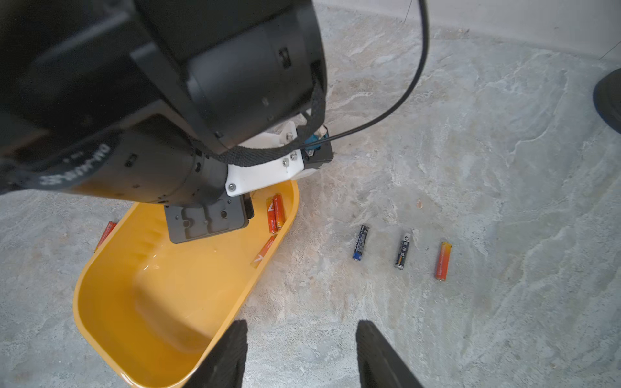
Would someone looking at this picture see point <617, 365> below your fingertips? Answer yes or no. Yes.
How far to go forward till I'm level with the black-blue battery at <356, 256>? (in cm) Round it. Estimated 15 centimetres.
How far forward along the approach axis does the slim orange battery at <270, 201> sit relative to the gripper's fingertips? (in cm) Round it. Something like 22 centimetres.
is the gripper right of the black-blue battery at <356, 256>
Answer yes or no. no
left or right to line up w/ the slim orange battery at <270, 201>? Should be left.
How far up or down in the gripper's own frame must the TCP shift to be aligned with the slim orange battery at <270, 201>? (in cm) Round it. It's 5 centimetres down in the gripper's frame.
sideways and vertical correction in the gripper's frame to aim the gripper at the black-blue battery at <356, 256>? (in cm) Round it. Aligning the claw with the black-blue battery at <356, 256> in gripper coordinates takes 7 centimetres to the right and 9 centimetres down.
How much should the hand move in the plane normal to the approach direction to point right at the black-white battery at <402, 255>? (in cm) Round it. Move 12 centimetres to the right and 8 centimetres down.
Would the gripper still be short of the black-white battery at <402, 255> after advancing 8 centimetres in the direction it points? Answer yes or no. yes
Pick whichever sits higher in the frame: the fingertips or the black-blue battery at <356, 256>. The black-blue battery at <356, 256> is higher in the frame.
